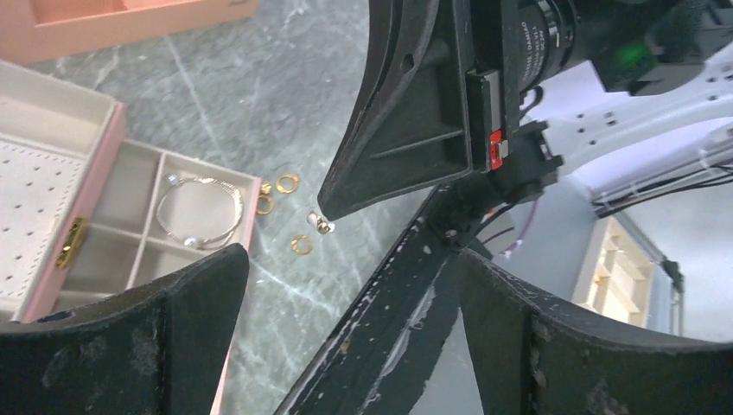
Should the camera swing right or left to bring the box located at (52,29) toward the centre of the view? Format: JSON
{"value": "left"}
If the box located at (52,29) gets towed away from the middle of the image, which side goes first, right or left? Format: JSON
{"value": "left"}
